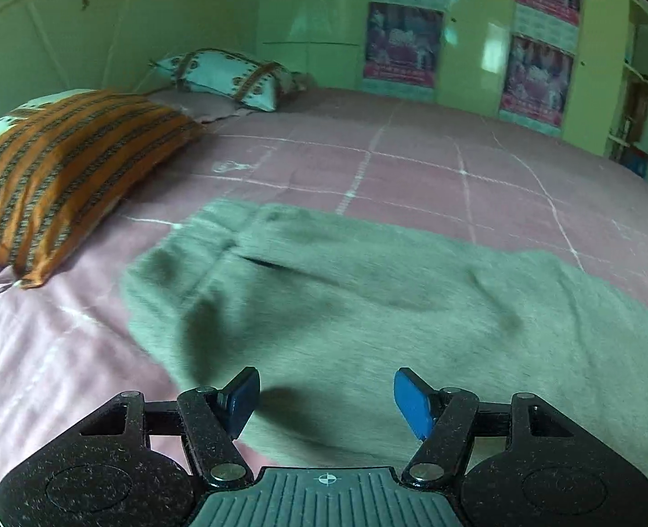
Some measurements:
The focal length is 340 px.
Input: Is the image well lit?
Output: Yes, the scene is lit well enough to see clearly, though it looks a little soft.
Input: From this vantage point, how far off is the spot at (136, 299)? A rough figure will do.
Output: 174 mm.
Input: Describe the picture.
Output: A black gripper faces a green cloth lying on a pink bed, with two pillows and wall posters behind it.
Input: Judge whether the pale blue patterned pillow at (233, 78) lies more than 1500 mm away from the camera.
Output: No.
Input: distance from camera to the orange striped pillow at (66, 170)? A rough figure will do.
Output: 279 mm.
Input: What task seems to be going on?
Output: The gripper seems to be about to handle or fold the green cloth on the bed.
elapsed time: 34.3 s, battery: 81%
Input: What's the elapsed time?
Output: 34.3 s
